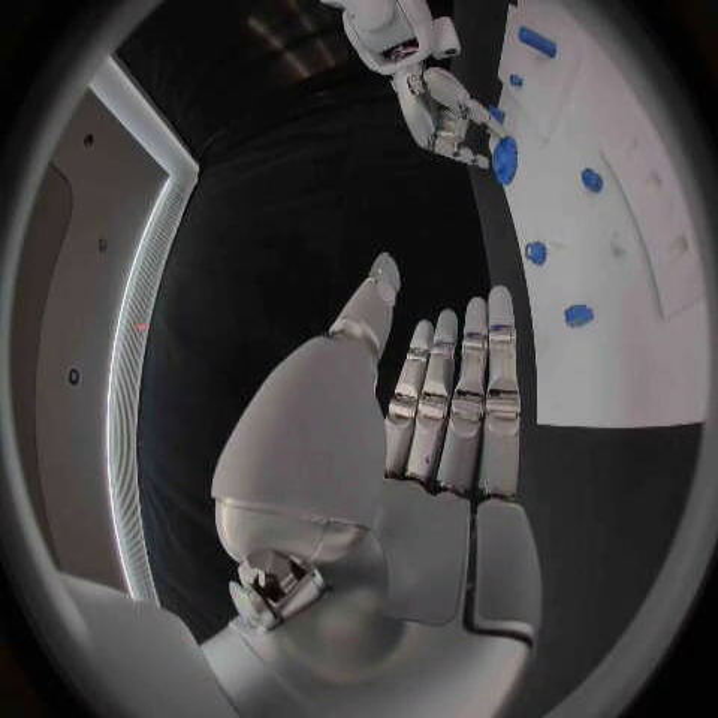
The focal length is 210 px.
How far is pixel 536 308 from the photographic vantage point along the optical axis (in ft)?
0.62

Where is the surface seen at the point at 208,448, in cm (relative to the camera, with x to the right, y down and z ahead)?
(-53.9, 24.5, 56.7)

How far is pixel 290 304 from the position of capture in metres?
0.67

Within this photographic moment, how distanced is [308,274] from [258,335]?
24.9cm

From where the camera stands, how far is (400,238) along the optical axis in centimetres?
65.3

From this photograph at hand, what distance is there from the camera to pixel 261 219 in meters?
0.79

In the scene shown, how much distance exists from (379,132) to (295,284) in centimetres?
79.0

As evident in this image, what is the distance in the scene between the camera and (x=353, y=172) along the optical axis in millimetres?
755

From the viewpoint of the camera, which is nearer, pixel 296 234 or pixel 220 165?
pixel 296 234

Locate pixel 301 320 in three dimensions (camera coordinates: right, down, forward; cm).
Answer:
(-20.4, -10.4, 65.1)

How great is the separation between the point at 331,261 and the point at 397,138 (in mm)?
656

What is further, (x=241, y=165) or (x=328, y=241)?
(x=241, y=165)

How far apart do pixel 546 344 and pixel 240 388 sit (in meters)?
0.77

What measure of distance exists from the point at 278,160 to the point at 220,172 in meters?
0.56

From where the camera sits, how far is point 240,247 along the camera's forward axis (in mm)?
772

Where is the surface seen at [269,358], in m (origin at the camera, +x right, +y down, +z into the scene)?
(-0.309, -0.005, 0.636)

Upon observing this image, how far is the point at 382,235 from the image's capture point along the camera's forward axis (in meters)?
0.67

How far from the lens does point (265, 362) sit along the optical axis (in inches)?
24.96

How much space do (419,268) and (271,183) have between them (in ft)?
2.78

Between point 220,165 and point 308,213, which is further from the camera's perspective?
point 220,165

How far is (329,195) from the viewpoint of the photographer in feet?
2.46
